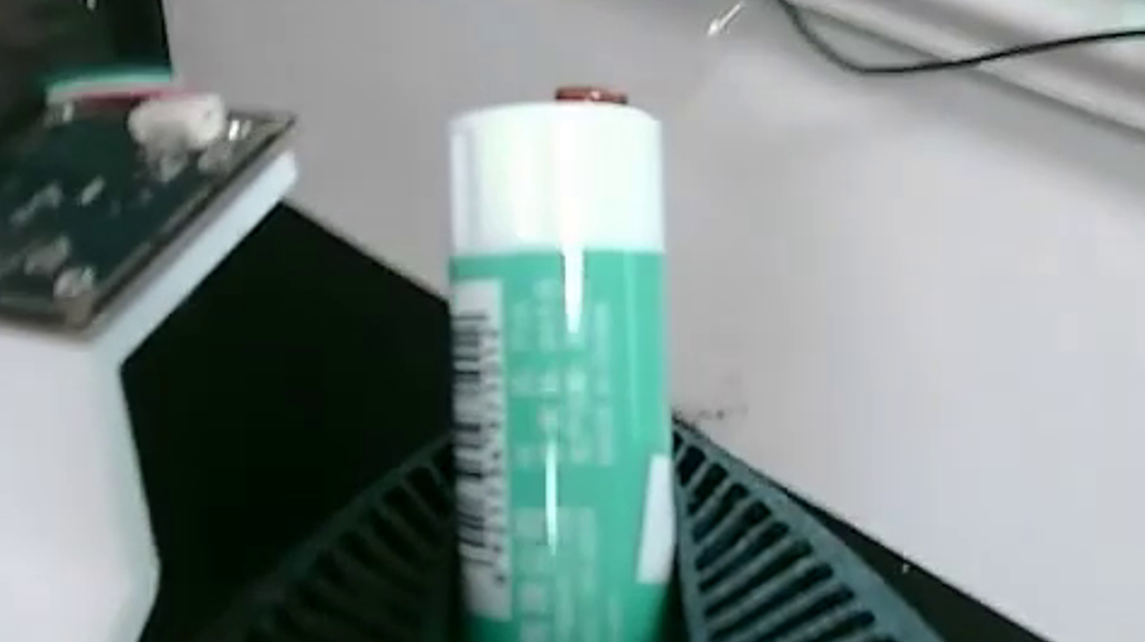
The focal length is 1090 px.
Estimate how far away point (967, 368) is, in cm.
43.1
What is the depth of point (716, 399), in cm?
52.3
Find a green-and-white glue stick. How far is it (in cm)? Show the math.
Pixel: (554, 298)
Endpoints: (457, 470), (671, 463)
Size in pixels = sqrt((671 - 457)^2 + (470 - 463)^2) = 214 px
Physical size: about 2.1 cm
Distance = focal length * physical size / size in pixels = 1090 * 2.1 / 214 = 10.7 cm
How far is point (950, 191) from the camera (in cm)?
39.6
